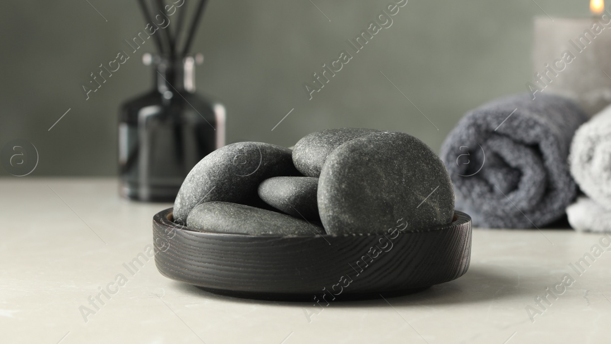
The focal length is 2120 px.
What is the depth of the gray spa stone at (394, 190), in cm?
111.6
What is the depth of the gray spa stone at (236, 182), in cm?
114.6
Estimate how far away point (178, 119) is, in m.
1.377
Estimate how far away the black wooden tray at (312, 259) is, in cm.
110.7
